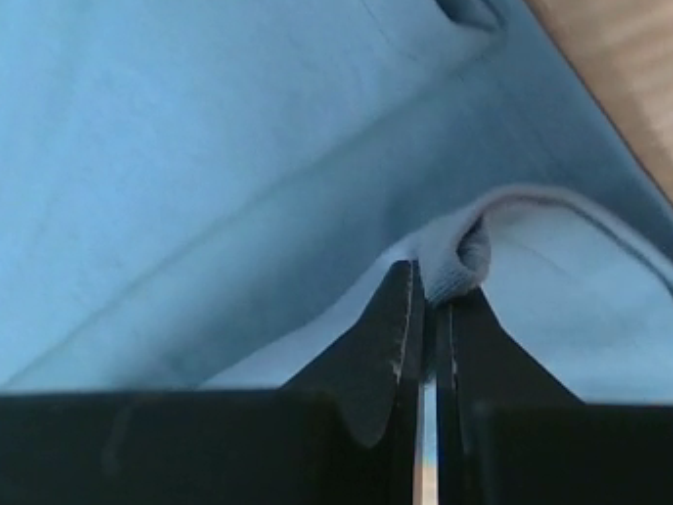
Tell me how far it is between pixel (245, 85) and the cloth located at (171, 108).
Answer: approx 3.0cm
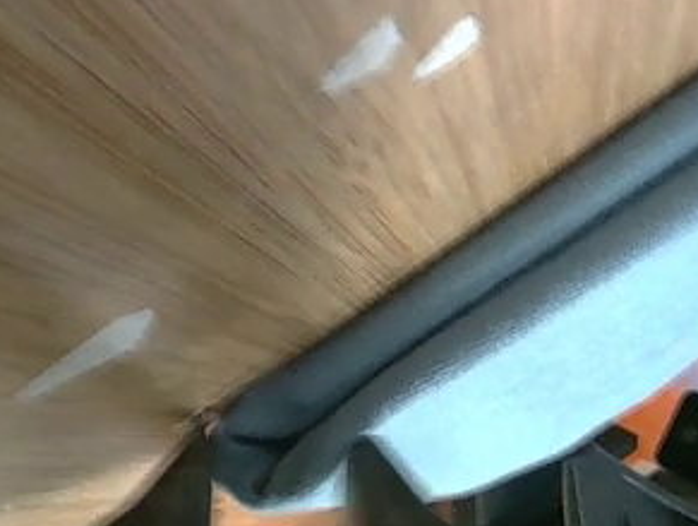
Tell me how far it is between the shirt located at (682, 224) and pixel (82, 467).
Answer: approx 8.9cm
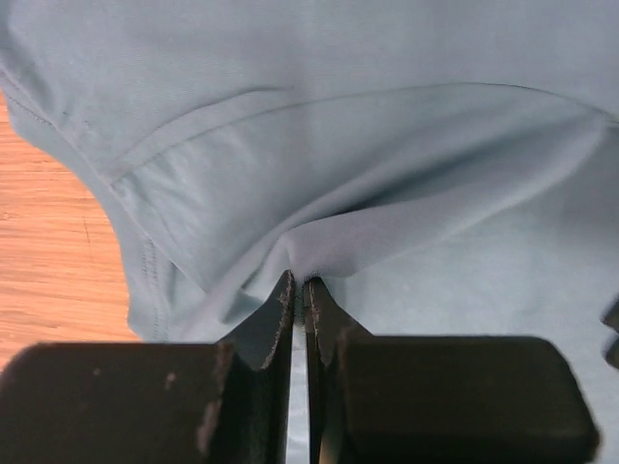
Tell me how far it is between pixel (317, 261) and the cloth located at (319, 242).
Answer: approx 1.0cm
